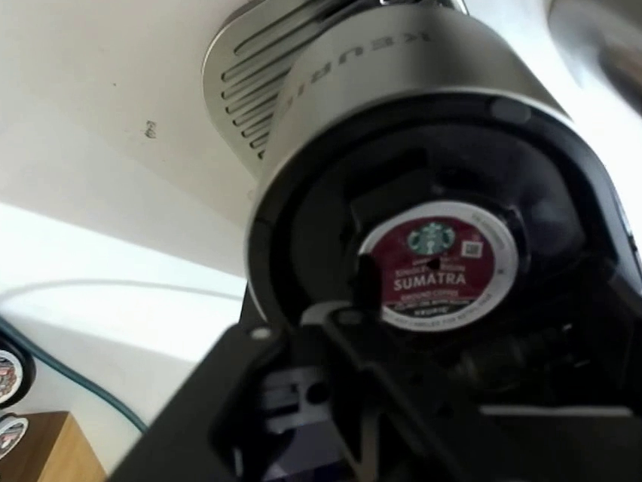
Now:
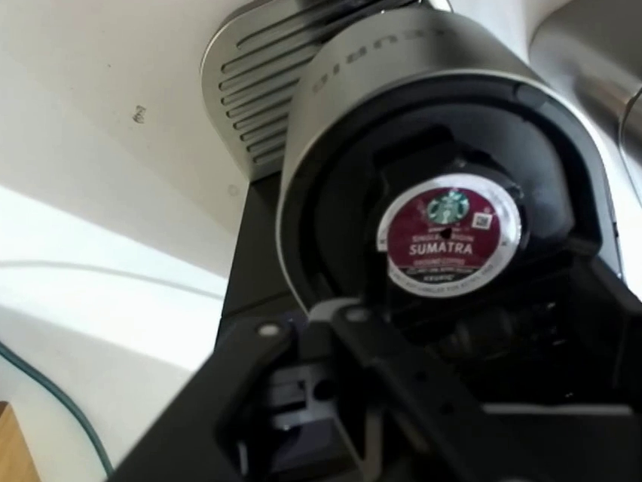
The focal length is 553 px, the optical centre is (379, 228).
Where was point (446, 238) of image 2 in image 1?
[434, 269]
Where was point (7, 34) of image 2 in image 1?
[13, 63]
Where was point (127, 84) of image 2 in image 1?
[135, 100]
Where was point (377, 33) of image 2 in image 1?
[346, 44]
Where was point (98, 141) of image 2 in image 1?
[115, 160]
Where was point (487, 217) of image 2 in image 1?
[477, 245]
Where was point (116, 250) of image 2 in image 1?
[147, 263]
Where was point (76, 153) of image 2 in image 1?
[96, 173]
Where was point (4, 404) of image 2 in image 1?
[66, 413]
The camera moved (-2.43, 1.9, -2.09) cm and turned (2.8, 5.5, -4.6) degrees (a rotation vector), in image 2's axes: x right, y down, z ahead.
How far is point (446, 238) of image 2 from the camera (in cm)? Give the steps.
Match in image 1: (434, 269)
Lens distortion: small
Without the rotation = (434, 269) rotated by (-2.8, -5.5, 4.6) degrees = (376, 298)
Shift in x = 376 - 446 = -70 px
Pixels from centre = 376 - 379 = -3 px
Depth = (focal length · move right - pixels from centre · move ahead) / shift = (553 · (-2.43) - (-3) · (-2.09)) / (-70) = (-1343.79 - 6.27) / (-70) = -1350.06 / (-70) = 19.3 cm
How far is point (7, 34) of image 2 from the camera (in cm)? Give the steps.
Match in image 1: (13, 63)
Lens distortion: small
Without the rotation = (13, 63) rotated by (-2.8, -5.5, 4.6) degrees = (-48, 49)
Shift in x = -48 - 7 = -55 px
Pixels from centre = -48 - 379 = -427 px
Depth = (focal length · move right - pixels from centre · move ahead) / shift = (553 · (-2.43) - (-427) · (-2.09)) / (-55) = (-1343.79 - 892.43) / (-55) = -2236.22 / (-55) = 40.7 cm
